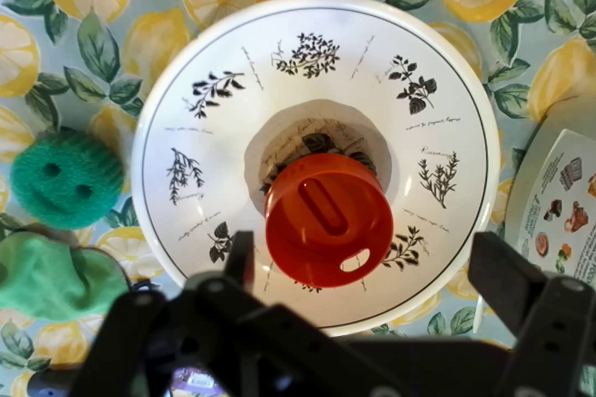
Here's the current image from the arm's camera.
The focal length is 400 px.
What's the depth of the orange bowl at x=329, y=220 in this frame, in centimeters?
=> The orange bowl at x=329, y=220 sits about 43 centimeters away.
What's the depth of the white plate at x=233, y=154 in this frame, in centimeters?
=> The white plate at x=233, y=154 sits about 41 centimeters away.
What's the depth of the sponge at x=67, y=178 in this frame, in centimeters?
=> The sponge at x=67, y=178 sits about 39 centimeters away.
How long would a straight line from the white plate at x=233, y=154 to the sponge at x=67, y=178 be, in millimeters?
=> About 161 millimeters, straight-line.
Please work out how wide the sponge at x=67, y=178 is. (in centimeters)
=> 10 centimeters wide.
